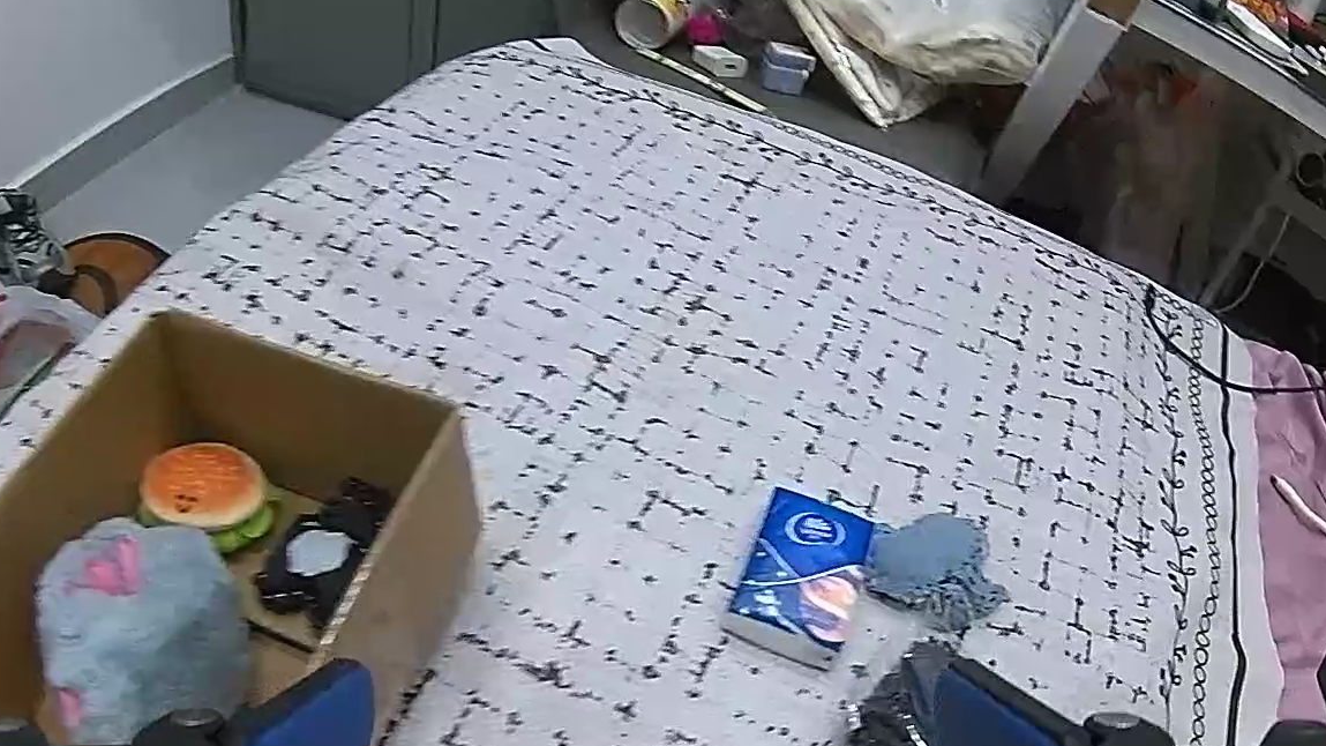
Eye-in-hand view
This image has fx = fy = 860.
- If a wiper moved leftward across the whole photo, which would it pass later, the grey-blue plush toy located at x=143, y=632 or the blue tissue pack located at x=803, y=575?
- The grey-blue plush toy
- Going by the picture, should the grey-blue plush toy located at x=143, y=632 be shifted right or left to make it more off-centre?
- Left
